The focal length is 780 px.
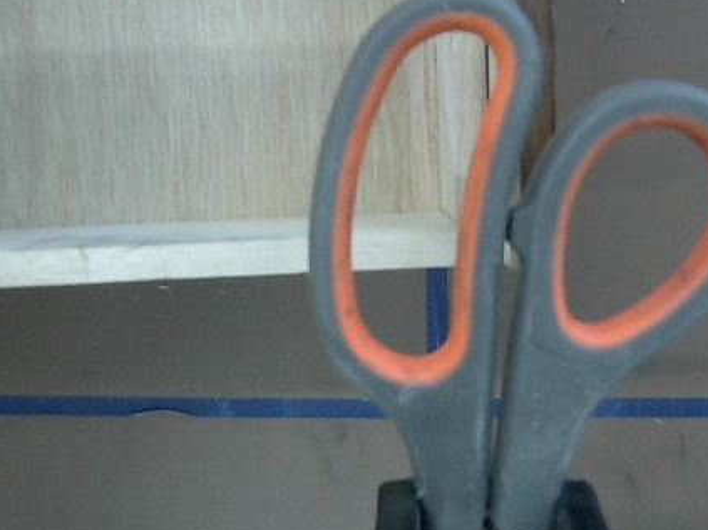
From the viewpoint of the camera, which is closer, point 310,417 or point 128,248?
point 128,248

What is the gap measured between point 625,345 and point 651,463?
0.27 meters

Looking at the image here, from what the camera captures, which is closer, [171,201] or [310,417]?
[171,201]

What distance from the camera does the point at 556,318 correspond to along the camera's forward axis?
0.448 feet

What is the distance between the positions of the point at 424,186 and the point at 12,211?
0.423ft

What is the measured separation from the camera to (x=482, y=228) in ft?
0.44

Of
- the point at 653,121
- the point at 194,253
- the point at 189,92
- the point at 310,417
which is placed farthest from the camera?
the point at 310,417

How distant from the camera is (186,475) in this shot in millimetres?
399

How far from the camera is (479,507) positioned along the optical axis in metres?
0.14

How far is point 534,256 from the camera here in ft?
0.44

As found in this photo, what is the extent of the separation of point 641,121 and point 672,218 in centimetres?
24.0

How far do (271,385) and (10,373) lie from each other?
128 mm

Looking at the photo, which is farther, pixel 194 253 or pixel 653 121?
pixel 194 253

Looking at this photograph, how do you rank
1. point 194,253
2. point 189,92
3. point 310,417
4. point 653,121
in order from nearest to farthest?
point 653,121 < point 194,253 < point 189,92 < point 310,417

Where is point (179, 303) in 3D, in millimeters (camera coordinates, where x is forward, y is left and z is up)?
(384, 83, -18)

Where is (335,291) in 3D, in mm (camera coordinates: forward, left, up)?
(143, 3, -5)

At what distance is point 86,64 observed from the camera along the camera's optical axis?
0.801ft

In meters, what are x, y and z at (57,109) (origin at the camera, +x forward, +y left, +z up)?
(0.247, 0.090, 0.048)

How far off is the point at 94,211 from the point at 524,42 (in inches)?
6.49

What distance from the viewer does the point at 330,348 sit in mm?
144

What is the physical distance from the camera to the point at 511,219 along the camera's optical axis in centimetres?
13.6

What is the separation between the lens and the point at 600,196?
35.4cm
